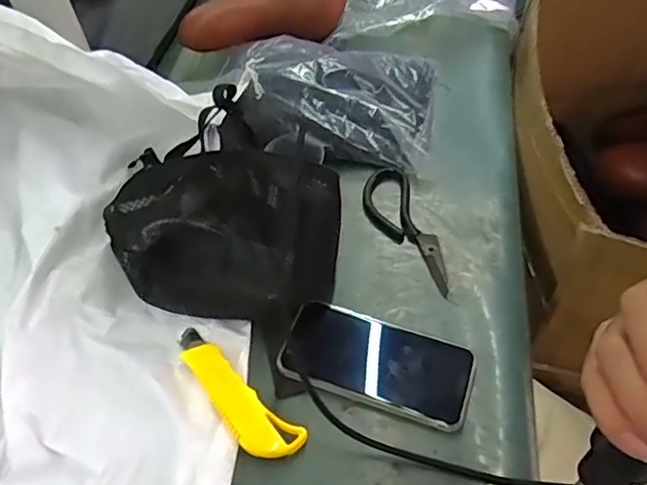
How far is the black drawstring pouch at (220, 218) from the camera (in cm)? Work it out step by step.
Edges: (103, 213), (340, 212)
Physical size parallel to the image plane ~ 21.9 cm
Size in pixels = sqrt((340 - 103)**2 + (213 - 212)**2) = 237 px
Focal length ~ 580 px
Distance from the camera = focal length * physical size / size in pixels = 580 * 21.9 / 237 = 53.6 cm
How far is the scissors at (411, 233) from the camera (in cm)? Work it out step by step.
Edges: (381, 168), (446, 298)
Physical size parallel to the image plane ~ 14.9 cm
Size in pixels = sqrt((446 - 381)**2 + (298 - 168)**2) = 145 px
Distance from the camera = focal length * physical size / size in pixels = 580 * 14.9 / 145 = 59.6 cm
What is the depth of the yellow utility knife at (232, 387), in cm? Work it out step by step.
Edges: (179, 341), (298, 451)
Physical size parallel to the image plane ~ 13.7 cm
Size in pixels = sqrt((298 - 179)**2 + (451 - 341)**2) = 162 px
Distance from the camera = focal length * physical size / size in pixels = 580 * 13.7 / 162 = 49.0 cm
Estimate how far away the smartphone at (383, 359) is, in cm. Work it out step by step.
Edges: (293, 331), (470, 391)
Physical size parallel to the image plane ~ 16.3 cm
Size in pixels = sqrt((470 - 293)**2 + (391 - 331)**2) = 187 px
Distance from the camera = focal length * physical size / size in pixels = 580 * 16.3 / 187 = 50.6 cm
